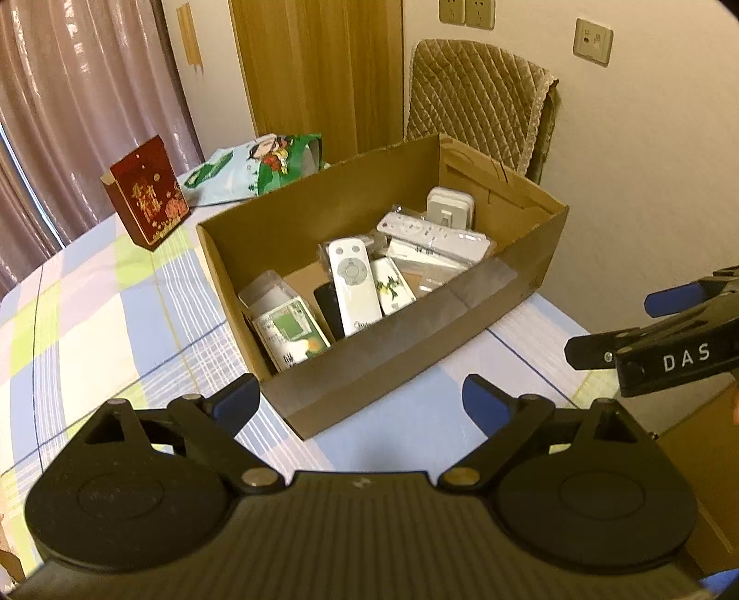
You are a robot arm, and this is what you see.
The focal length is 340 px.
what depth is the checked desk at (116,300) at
It's 43.5 cm away.

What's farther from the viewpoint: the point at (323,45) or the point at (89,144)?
The point at (89,144) is deeper.

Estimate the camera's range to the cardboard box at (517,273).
I'd say 31.5 cm.

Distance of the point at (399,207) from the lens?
About 45.9 cm from the camera.

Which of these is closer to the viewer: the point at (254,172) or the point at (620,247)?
That would be the point at (254,172).

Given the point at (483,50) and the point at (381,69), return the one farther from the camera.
Farther: the point at (381,69)

